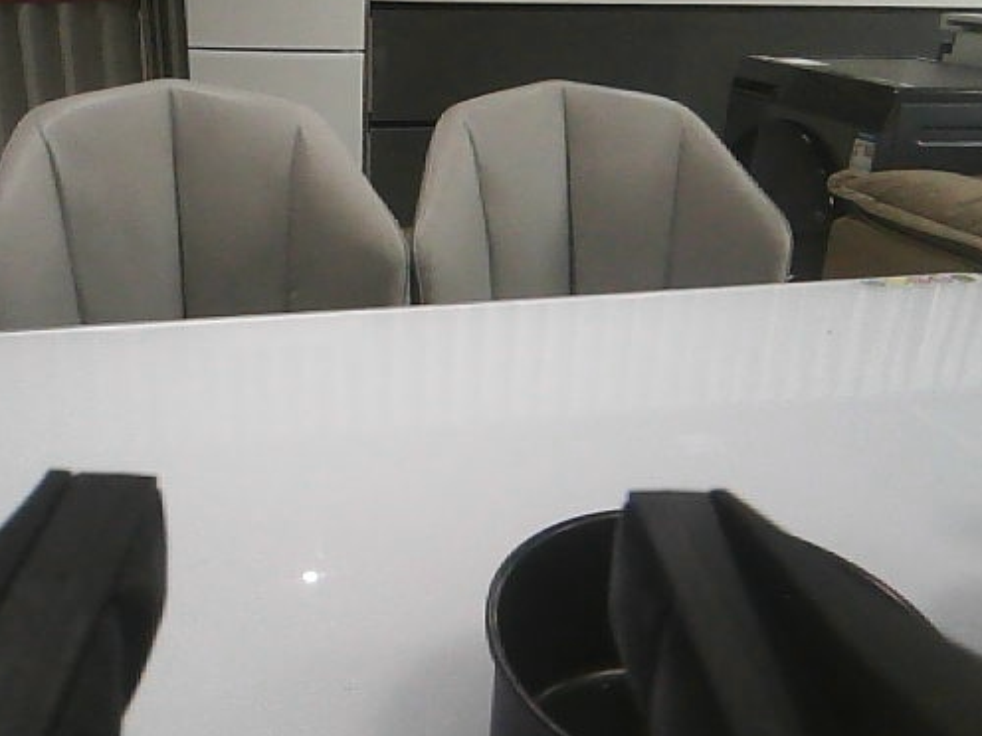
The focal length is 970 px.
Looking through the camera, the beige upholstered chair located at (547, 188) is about 125.7 cm away.
